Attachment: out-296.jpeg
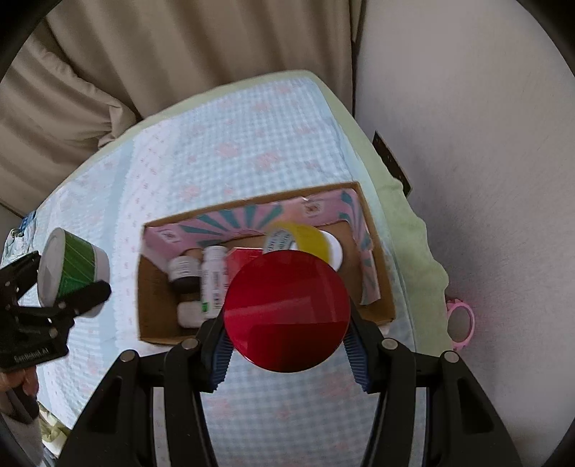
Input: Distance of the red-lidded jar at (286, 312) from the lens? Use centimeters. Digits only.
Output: 8.6
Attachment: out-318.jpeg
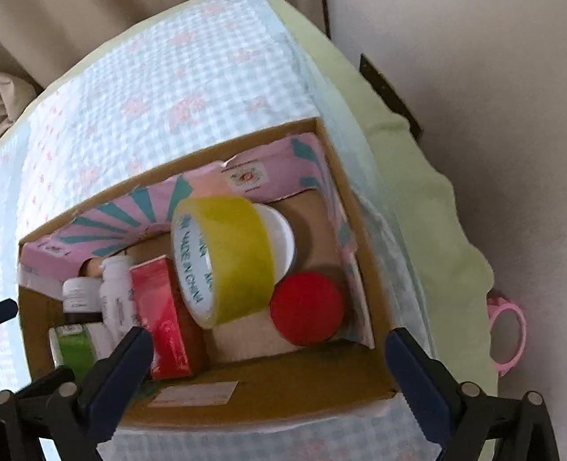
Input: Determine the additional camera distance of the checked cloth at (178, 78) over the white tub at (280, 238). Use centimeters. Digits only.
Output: 13.2
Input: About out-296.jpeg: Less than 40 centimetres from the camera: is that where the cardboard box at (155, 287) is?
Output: yes
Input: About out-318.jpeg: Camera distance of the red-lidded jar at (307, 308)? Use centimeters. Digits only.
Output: 18.3
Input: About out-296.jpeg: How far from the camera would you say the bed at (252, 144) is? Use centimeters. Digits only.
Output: 42.1
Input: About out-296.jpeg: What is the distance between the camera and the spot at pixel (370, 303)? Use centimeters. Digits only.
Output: 24.9
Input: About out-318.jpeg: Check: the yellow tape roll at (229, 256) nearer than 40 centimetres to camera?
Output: yes
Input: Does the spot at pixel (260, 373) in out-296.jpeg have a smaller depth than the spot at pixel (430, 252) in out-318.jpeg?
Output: no
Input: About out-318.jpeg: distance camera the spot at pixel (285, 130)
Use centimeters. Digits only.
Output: 16.3
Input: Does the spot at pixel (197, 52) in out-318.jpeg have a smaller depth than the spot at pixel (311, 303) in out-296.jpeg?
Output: no
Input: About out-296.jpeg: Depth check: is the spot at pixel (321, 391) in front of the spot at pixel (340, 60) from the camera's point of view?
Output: yes
